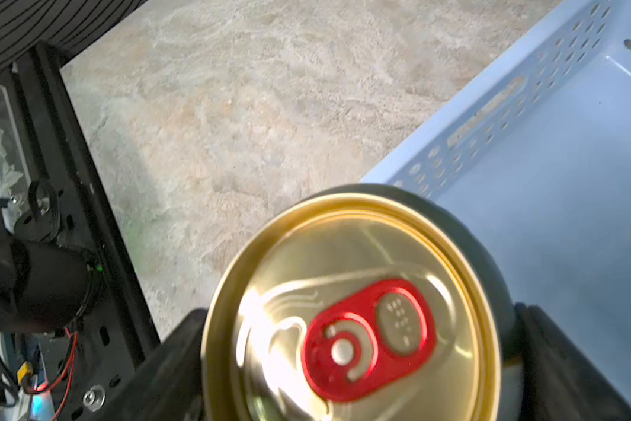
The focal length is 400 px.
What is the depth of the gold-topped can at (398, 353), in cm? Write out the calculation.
Real size ≈ 5.6 cm
Edges: (202, 353), (518, 353)
Size in the image = 518 - 202 = 316 px
Depth = focal length × real size / size in the image = 400 × 5.6 / 316 = 7.1 cm
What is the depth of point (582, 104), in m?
0.302
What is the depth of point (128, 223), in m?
0.369
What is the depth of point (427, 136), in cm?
24.2
